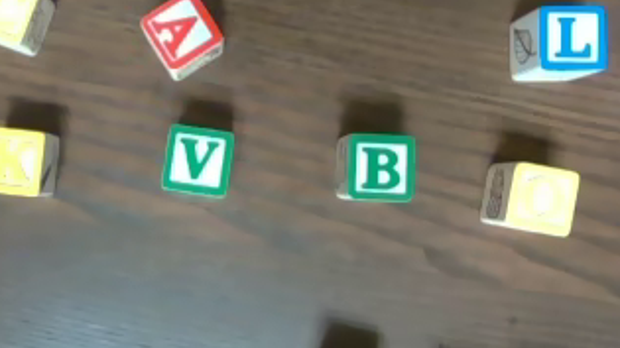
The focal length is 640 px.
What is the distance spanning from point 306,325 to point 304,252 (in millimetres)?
36

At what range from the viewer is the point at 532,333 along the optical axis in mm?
343

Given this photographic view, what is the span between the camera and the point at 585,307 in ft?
1.139

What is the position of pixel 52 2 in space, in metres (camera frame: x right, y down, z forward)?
(-0.131, -0.088, 0.308)

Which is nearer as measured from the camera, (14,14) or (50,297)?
(14,14)

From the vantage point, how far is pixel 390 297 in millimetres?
332

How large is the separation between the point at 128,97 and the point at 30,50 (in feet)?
0.176

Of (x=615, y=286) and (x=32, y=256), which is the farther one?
(x=615, y=286)

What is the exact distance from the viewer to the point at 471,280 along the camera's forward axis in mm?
339

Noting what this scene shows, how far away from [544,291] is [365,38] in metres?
0.155

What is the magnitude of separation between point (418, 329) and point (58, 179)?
196 mm

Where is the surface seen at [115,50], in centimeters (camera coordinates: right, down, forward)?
(-9.9, -6.3, 31.3)

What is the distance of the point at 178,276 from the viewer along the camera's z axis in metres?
0.316

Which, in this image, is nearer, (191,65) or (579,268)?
(191,65)

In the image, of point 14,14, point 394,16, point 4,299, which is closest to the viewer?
point 14,14

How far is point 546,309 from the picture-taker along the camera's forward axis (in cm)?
34.4

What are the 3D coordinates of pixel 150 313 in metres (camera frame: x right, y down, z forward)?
(-0.080, 0.070, 0.313)

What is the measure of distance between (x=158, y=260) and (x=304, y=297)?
75 millimetres

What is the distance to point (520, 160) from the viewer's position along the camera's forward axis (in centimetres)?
34.3

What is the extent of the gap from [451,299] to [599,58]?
13.2 cm

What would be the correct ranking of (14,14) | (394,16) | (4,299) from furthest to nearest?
(394,16) → (4,299) → (14,14)

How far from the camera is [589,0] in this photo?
1.149 feet

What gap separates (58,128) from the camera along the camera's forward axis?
1.009ft
